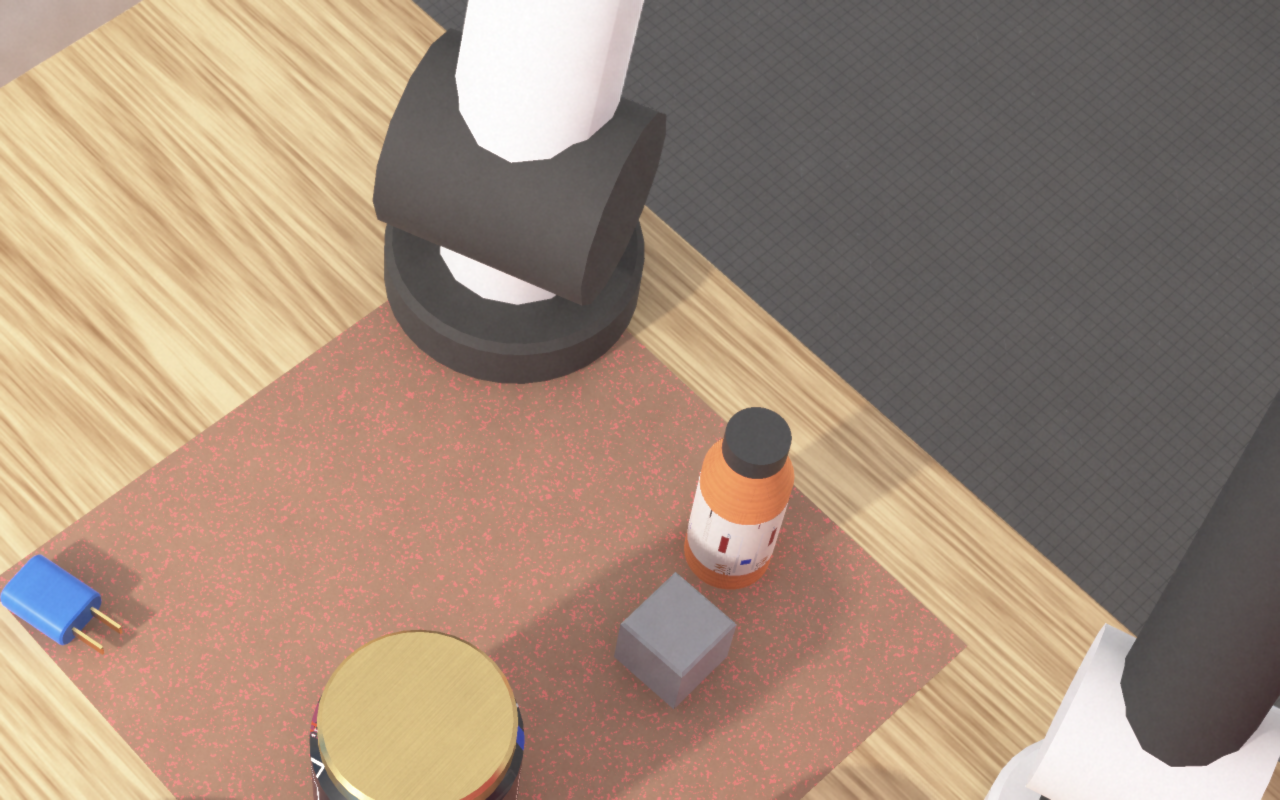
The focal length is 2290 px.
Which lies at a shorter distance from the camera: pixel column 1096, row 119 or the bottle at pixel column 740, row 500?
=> the bottle at pixel column 740, row 500
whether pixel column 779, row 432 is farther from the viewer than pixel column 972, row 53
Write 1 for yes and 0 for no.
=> 0
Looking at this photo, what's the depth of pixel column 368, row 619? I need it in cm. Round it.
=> roughly 108 cm
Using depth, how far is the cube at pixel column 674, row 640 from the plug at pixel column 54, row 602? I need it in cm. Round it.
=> roughly 28 cm
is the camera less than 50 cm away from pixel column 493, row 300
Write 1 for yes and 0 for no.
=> 0
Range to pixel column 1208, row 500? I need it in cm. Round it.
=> roughly 211 cm
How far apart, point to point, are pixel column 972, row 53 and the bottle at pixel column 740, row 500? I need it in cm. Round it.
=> roughly 142 cm
